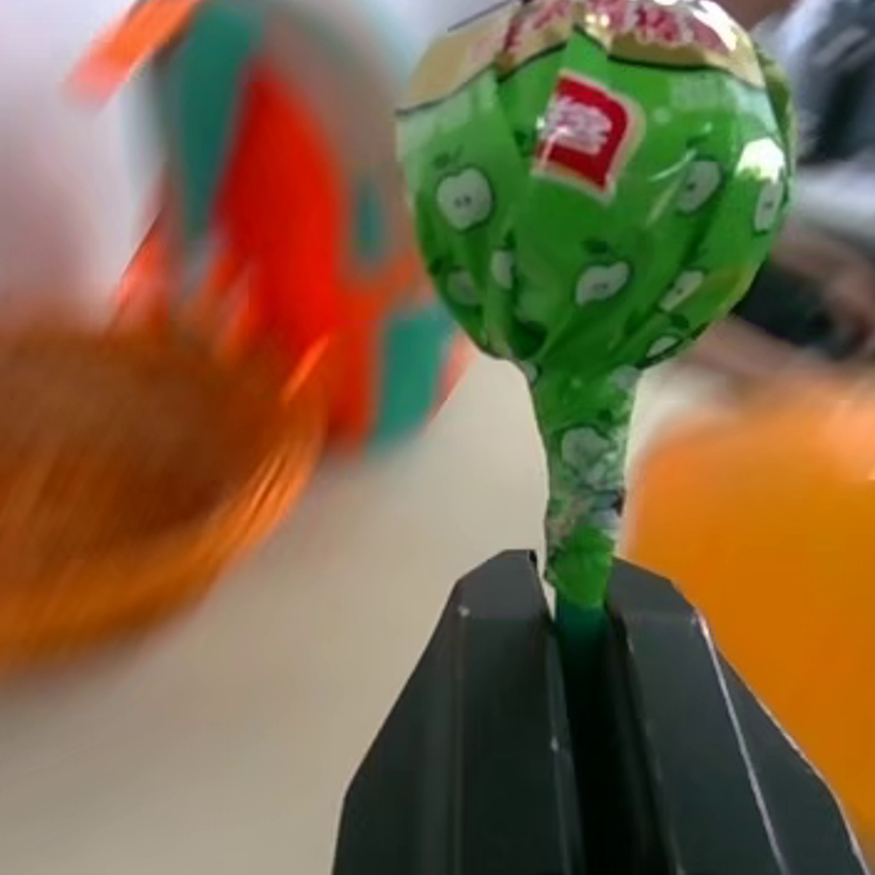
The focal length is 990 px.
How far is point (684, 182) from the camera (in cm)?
7.8
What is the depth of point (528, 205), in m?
0.080
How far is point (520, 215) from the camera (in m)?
0.080
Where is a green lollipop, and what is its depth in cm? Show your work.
Position in the image: (595, 132)
Endpoints: (470, 335), (783, 213)
Span in pixels = √((783 − 470)² + (335 − 213)²) = 336 px
Actual span ≈ 2.8 cm
Depth = focal length × actual span / span in pixels = 990 × 2.8 / 336 = 8.2 cm
